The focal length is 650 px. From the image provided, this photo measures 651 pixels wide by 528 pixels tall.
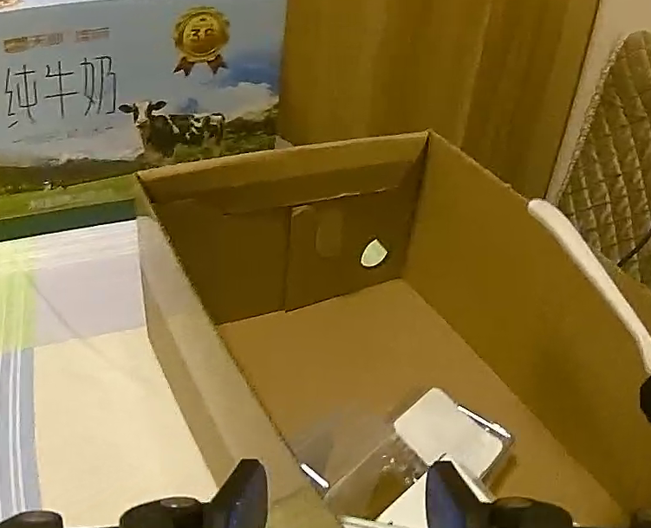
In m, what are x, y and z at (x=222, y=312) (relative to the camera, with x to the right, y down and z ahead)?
(-0.072, 0.034, 0.449)

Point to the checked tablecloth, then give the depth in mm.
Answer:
[9, 352], 412 mm

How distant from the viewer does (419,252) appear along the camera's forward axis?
19.48 inches

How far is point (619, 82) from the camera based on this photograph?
75.7 centimetres

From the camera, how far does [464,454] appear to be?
13.18 inches

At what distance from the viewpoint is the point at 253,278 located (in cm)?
44.5

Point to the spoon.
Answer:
[608,289]

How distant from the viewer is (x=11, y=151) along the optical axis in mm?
480

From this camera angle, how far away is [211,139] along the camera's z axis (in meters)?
0.548

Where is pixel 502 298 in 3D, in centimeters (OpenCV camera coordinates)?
(11.8, 2.2, 42.1)

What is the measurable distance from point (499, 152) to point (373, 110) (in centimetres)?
23.9

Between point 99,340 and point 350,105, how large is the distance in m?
0.447

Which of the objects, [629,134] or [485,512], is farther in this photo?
[629,134]

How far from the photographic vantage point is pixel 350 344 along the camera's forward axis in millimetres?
456

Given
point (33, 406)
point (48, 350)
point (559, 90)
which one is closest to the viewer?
point (33, 406)

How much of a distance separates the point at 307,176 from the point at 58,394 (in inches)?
8.45

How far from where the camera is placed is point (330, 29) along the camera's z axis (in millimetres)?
690

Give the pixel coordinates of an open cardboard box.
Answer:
(194, 316)

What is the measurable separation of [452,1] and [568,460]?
1.873ft
